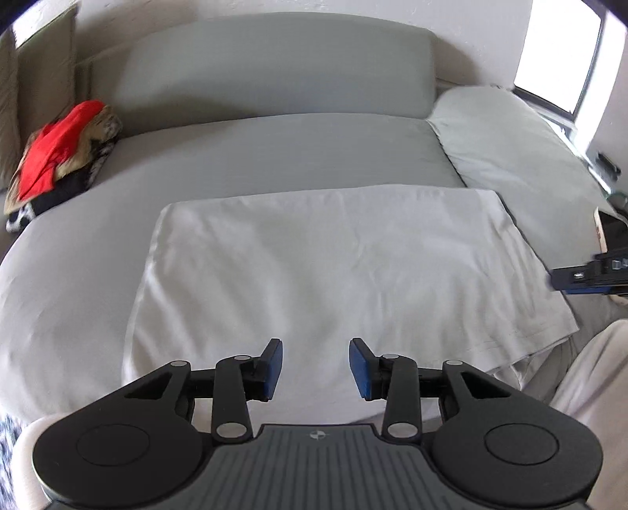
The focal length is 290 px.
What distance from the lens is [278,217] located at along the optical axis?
301mm

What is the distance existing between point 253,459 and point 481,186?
472 mm

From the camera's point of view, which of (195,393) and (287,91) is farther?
(287,91)

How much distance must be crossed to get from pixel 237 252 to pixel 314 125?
326 millimetres

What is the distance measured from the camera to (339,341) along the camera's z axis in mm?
207

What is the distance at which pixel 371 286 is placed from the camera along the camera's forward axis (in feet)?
0.795

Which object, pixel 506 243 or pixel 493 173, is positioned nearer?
pixel 506 243

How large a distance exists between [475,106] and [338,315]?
0.540m

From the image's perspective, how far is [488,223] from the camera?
31.8 cm

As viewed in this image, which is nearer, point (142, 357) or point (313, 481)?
point (313, 481)

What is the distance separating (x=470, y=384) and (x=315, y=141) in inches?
16.89

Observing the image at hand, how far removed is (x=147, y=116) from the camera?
50.0 centimetres

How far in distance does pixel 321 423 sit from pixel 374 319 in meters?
0.088

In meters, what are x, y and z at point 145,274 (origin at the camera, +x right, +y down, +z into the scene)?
(-0.161, 0.000, 0.237)

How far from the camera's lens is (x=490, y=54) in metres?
0.535

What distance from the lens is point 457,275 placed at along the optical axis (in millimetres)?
255

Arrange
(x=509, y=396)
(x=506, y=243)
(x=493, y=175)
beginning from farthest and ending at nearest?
(x=493, y=175)
(x=506, y=243)
(x=509, y=396)

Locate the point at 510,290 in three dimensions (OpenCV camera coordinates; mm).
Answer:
(186, 15, 244)

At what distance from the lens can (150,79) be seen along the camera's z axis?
1.505 feet

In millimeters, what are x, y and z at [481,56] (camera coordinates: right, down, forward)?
(441, -598, 546)

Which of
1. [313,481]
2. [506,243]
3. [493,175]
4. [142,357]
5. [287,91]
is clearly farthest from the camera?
[287,91]

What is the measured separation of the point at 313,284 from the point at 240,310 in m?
0.064

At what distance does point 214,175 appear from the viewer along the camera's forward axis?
0.362m
